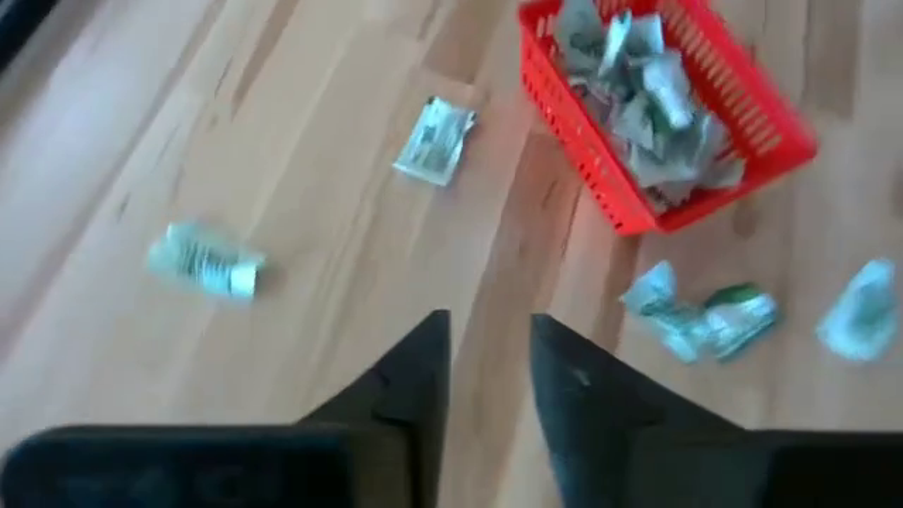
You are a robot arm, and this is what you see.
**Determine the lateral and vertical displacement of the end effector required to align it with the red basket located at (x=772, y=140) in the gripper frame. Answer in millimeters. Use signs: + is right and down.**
(177, -30)

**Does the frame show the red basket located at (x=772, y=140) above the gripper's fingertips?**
yes

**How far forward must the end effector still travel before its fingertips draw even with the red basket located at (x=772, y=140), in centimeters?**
18.0

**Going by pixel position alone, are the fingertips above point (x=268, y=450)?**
yes

